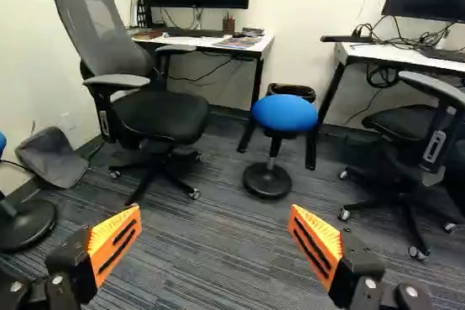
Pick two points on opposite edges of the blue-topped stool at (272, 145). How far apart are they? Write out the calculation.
Physical size ≈ 60.5 cm
Endpoints: (254, 194), (292, 94)
Size in pixels = √((292 - 254)² + (194 - 94)²) = 107 px
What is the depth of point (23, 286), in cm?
10.2
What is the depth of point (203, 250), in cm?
101.6
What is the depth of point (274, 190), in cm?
122.9
